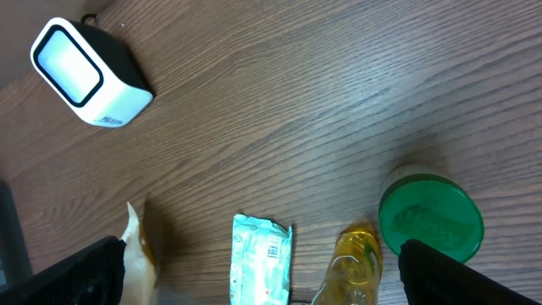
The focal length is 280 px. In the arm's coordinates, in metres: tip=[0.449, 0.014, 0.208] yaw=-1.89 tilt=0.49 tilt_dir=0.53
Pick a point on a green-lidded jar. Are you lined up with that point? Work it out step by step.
Green-lidded jar: at (428, 210)
Going straight down, the gripper lands at: (344, 164)
Error right in the image ≈ 0.068 m
Error up in the image ≈ -0.017 m
Image right, in the arm's axes = (cos(yaw), sin(yaw)) = (cos(-1.89), sin(-1.89)) = (-0.314, -0.949)
Image up, in the arm's axes = (-sin(yaw), cos(yaw)) = (0.949, -0.314)
Move = error right * image right + error up * image up = 0.068 * (-0.314, -0.949) + (-0.017) * (0.949, -0.314) = (-0.037, -0.059) m
Target = tip + move = (0.449, 0.014) + (-0.037, -0.059) = (0.412, -0.045) m
Distance to move = sqrt((-0.037)^2 + (-0.059)^2) = 0.070 m
Lined up (within 0.02 m)? 0.070 >= 0.02, so no
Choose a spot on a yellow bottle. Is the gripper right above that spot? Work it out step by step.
Yellow bottle: at (351, 283)
Going straight down, the gripper lands at: (344, 164)
Error right in the image ≈ 0.019 m
Error up in the image ≈ -0.080 m
Image right, in the arm's axes = (cos(yaw), sin(yaw)) = (cos(-1.89), sin(-1.89)) = (-0.314, -0.949)
Image up, in the arm's axes = (-sin(yaw), cos(yaw)) = (0.949, -0.314)
Move = error right * image right + error up * image up = 0.019 * (-0.314, -0.949) + (-0.080) * (0.949, -0.314) = (-0.082, 0.007) m
Target = tip + move = (0.449, 0.014) + (-0.082, 0.007) = (0.367, 0.021) m
Distance to move = sqrt((-0.082)^2 + 0.007^2) = 0.082 m
Lined up (within 0.02 m)? 0.082 >= 0.02, so no
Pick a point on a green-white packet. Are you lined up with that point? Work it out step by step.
Green-white packet: at (262, 241)
Going straight down, the gripper lands at: (344, 164)
Error right in the image ≈ -0.085 m
Error up in the image ≈ -0.092 m
Image right, in the arm's axes = (cos(yaw), sin(yaw)) = (cos(-1.89), sin(-1.89)) = (-0.314, -0.949)
Image up, in the arm's axes = (-sin(yaw), cos(yaw)) = (0.949, -0.314)
Move = error right * image right + error up * image up = -0.085 * (-0.314, -0.949) + (-0.092) * (0.949, -0.314) = (-0.061, 0.110) m
Target = tip + move = (0.449, 0.014) + (-0.061, 0.110) = (0.388, 0.124) m
Distance to move = sqrt((-0.061)^2 + 0.110^2) = 0.126 m
Lined up (within 0.02 m)? 0.126 >= 0.02, so no
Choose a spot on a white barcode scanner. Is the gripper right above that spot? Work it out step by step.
White barcode scanner: at (81, 59)
Going straight down, the gripper lands at: (344, 164)
Error right in the image ≈ -0.301 m
Error up in the image ≈ 0.115 m
Image right, in the arm's axes = (cos(yaw), sin(yaw)) = (cos(-1.89), sin(-1.89)) = (-0.314, -0.949)
Image up, in the arm's axes = (-sin(yaw), cos(yaw)) = (0.949, -0.314)
Move = error right * image right + error up * image up = -0.301 * (-0.314, -0.949) + 0.115 * (0.949, -0.314) = (0.204, 0.250) m
Target = tip + move = (0.449, 0.014) + (0.204, 0.250) = (0.653, 0.264) m
Distance to move = sqrt(0.204^2 + 0.250^2) = 0.323 m
Lined up (within 0.02 m)? 0.323 >= 0.02, so no
